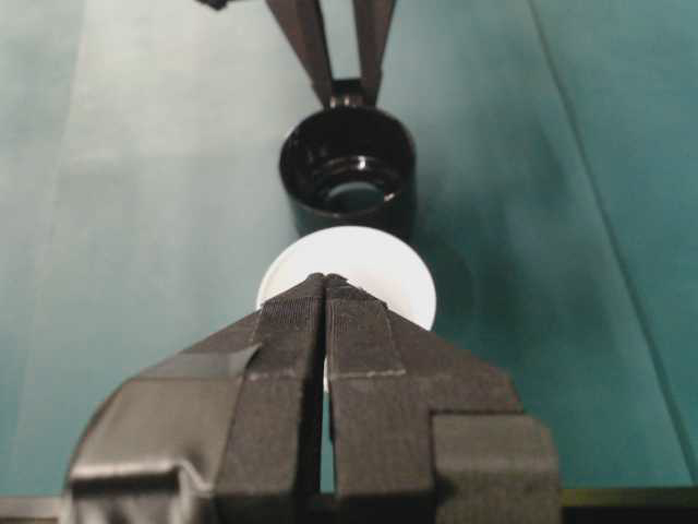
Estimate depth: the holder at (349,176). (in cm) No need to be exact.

About 42 centimeters from the camera.

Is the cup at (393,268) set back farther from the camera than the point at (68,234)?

No

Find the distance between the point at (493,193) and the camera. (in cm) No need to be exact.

The camera is 42 centimeters from the point at (493,193).

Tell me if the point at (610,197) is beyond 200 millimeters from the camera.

Yes

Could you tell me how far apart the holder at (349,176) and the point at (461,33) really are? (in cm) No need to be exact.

approx 15 centimeters

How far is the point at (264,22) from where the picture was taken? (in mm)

About 519 millimeters.

